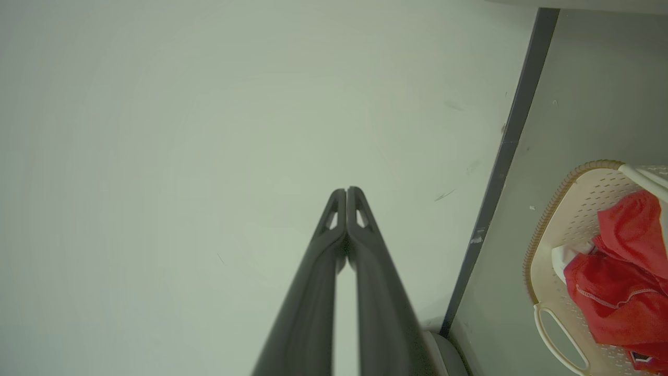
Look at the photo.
range to the spot at column 494, row 232 - 77.0cm
the spot at column 333, row 132 observed depth - 56.7cm
the spot at column 69, row 359 / the spot at column 153, row 246 distance - 79.8cm
sensor-to-spot at column 153, row 246 distance - 67.9cm
depth at the spot at column 69, row 359 - 93.3cm
depth of the spot at column 428, row 23 - 45.5cm
the spot at column 163, row 287 depth - 77.7cm
